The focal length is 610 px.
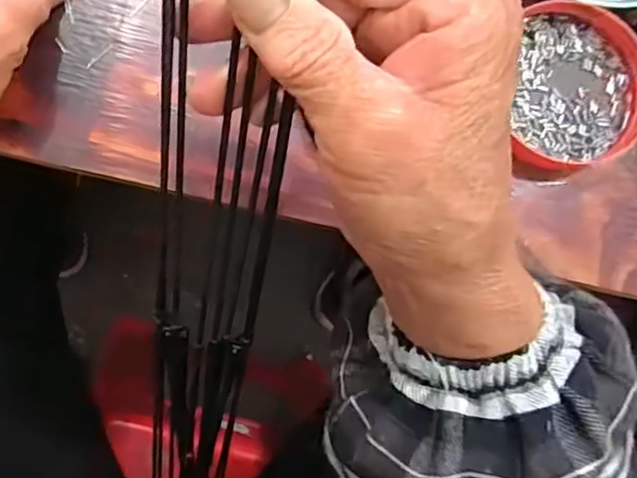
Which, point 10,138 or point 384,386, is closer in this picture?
point 384,386

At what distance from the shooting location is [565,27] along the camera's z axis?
321 mm

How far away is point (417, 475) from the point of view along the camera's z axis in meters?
0.219

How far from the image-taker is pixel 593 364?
0.724 feet

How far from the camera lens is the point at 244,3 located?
161 mm

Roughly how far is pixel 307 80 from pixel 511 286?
0.092 metres

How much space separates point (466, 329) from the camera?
0.668ft

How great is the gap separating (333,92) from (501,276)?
80mm

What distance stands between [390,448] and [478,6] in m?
0.150

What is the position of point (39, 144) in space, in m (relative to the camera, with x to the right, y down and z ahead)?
(-0.134, -0.045, 0.272)

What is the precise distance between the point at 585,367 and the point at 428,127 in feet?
0.346

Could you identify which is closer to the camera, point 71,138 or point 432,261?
point 432,261

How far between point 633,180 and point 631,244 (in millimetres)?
31

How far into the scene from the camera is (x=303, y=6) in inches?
6.48

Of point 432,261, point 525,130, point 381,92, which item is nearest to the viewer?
point 381,92

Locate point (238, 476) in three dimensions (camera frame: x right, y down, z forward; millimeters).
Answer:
(-73, 204, 550)

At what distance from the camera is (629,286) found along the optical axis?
325 millimetres

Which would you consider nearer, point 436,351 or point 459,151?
point 459,151

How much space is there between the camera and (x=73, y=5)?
277 millimetres

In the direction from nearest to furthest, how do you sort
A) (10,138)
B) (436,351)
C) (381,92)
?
(381,92)
(436,351)
(10,138)

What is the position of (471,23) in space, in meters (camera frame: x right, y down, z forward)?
(0.040, -0.058, 0.164)

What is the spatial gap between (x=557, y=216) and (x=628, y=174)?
0.132 ft

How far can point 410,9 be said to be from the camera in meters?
0.167
